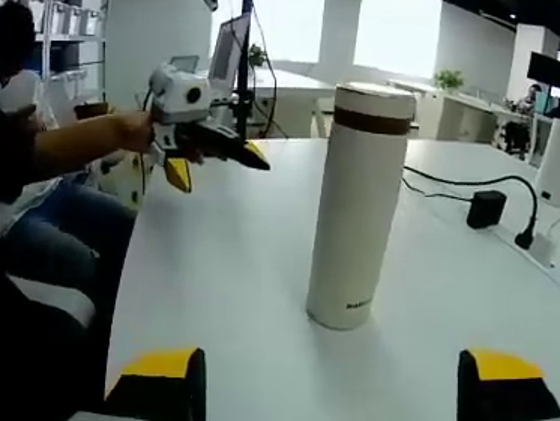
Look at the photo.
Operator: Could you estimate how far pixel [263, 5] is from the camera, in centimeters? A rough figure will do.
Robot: 395 centimeters
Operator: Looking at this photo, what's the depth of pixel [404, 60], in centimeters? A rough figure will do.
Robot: 474 centimeters
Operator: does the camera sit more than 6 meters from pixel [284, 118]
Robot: nope
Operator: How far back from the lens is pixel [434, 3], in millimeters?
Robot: 4330 millimeters
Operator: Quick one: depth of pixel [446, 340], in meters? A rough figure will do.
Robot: 0.27 meters
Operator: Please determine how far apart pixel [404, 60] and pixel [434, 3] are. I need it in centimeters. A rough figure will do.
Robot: 137 centimeters
